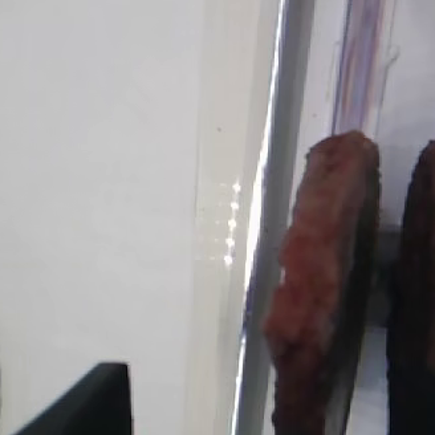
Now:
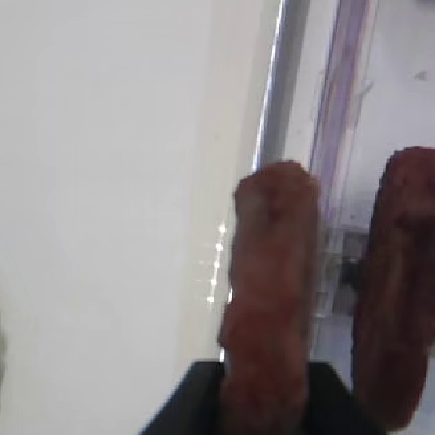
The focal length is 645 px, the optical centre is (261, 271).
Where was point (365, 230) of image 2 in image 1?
[397, 228]
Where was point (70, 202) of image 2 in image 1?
[58, 213]
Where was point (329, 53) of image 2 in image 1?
[345, 20]
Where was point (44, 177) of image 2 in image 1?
[26, 187]
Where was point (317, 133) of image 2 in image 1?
[336, 117]
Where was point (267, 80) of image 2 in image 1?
[273, 58]
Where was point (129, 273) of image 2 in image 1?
[129, 291]
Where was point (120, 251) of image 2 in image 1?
[117, 266]
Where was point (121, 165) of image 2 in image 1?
[111, 168]
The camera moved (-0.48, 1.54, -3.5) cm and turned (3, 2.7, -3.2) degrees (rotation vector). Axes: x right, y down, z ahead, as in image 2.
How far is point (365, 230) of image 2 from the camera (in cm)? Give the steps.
In image 1: (397, 228)
Lens distortion: small
Corrected for the turn = (397, 228) rotated by (-3, -2.7, 3.2) degrees = (367, 269)
Parallax in y = 269 - 230 = 39 px
Pixels from centre = 269 - 271 = -2 px
Depth = (focal length · move down - pixels from centre · move ahead) / parallax = (645 · 1.54 - (-2) · (-3.5)) / 39 = (993.3 - 7) / 39 = 986.3 / 39 = 25.3 cm
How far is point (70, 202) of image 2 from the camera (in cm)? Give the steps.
In image 1: (58, 213)
Lens distortion: small
Corrected for the turn = (58, 213) rotated by (-3, -2.7, 3.2) degrees = (28, 234)
Parallax in x = 28 - 70 = -42 px
Pixels from centre = 28 - 261 = -233 px
Depth = (focal length · move right - pixels from centre · move ahead) / parallax = (645 · (-0.48) - (-233) · (-3.5)) / (-42) = (-309.6 - 815.5) / (-42) = -1125.1 / (-42) = 26.8 cm
